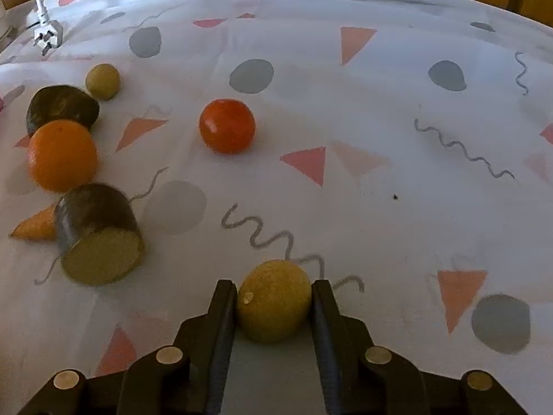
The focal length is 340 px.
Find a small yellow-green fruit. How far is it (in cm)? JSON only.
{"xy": [274, 293], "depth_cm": 10.7}
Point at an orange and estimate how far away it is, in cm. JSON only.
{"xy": [63, 160], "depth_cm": 14.7}
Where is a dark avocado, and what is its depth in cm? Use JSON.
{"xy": [54, 101], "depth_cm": 17.8}
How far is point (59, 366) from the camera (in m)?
0.11
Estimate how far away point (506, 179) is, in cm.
16.2
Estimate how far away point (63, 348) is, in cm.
11.1
